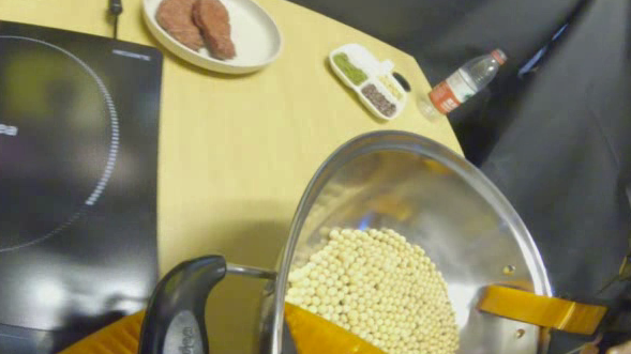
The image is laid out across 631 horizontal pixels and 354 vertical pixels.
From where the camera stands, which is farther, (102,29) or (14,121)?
(102,29)

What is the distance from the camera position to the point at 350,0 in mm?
705

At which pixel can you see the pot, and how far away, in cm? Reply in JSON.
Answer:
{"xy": [412, 211], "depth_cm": 28.6}

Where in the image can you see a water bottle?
(463, 82)

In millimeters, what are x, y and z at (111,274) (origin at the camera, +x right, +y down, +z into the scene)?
(-133, 80, 195)

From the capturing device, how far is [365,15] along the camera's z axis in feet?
2.50

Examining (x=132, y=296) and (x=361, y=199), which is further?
(x=361, y=199)

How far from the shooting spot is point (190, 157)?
0.34m

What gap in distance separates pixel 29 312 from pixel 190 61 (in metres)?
0.36

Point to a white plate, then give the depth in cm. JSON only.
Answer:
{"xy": [259, 37], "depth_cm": 50.4}

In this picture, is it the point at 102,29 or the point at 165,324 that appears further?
the point at 102,29

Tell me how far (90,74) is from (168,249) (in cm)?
20.2

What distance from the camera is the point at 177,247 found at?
0.28 m

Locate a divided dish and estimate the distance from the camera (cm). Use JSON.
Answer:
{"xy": [370, 80], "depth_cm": 64.5}

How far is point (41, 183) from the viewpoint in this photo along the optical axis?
0.19 meters

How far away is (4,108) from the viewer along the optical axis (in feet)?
0.60

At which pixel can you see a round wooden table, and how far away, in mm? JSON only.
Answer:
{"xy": [225, 147], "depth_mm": 377}

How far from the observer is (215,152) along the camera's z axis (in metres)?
0.36

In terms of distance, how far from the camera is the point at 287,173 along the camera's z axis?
415mm

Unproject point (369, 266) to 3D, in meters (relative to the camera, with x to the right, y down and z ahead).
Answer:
(0.044, 0.078, 0.254)

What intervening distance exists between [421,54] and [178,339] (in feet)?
3.48

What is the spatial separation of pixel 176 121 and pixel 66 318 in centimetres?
26.2
